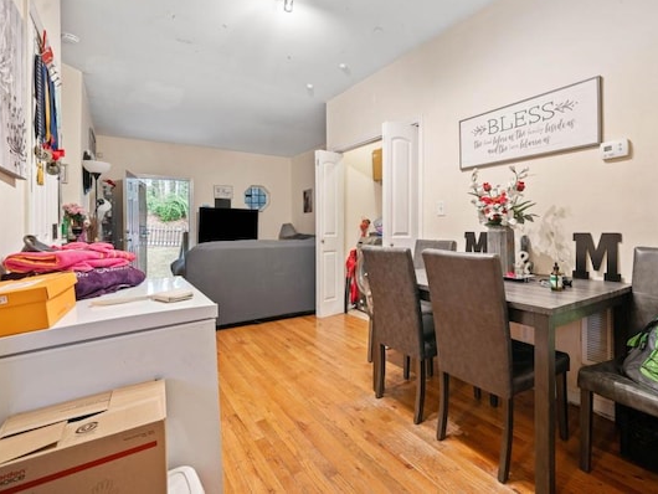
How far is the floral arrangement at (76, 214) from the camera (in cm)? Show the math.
Edge pixels: (63, 215), (88, 215)
Physical size ≈ 20.7 cm
Size in the image = 88 − 63 = 25 px
Focal length ≈ 350 px
Distance = focal length × physical size ÷ size in the image = 350 × 20.7 ÷ 25 = 289.8 cm
